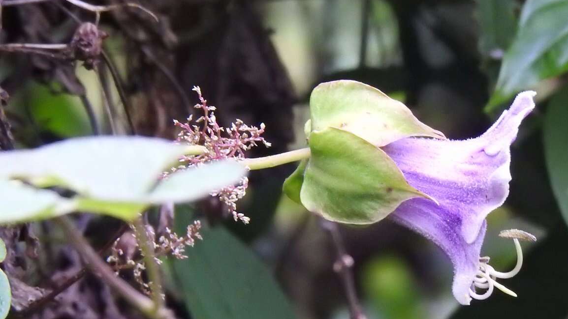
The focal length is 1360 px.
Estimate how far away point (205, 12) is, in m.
0.39
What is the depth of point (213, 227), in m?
0.36
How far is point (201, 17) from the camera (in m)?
0.39
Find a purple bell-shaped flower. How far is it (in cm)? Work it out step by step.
Position in the image: (461, 195)
Endpoints: (454, 296), (517, 96)
Apparent span = √((517 - 454)² + (296 - 96)²) = 210 px
True span ≈ 3.8 cm
Distance from the camera = focal length × true span / apparent span = 1360 × 3.8 / 210 = 24.6 cm
